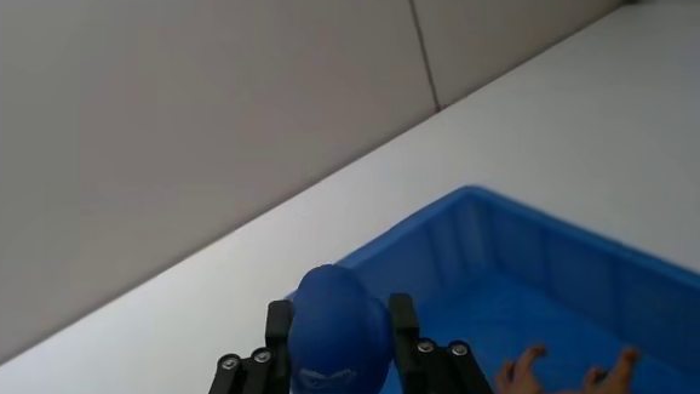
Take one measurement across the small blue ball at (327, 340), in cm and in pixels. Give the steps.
True size ≈ 3.6 cm
Edge pixels: (288, 340), (391, 340)
Apparent size = 391 − 288 = 103 px
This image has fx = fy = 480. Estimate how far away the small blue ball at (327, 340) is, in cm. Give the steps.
Distance = focal length × true size ÷ apparent size = 480 × 3.6 ÷ 103 = 16.8 cm
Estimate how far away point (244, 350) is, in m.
0.377
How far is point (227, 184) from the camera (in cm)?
54.5
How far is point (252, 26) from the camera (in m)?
0.517
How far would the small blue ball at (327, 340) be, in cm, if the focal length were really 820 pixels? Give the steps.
Distance = focal length × true size ÷ apparent size = 820 × 3.6 ÷ 103 = 28.7 cm
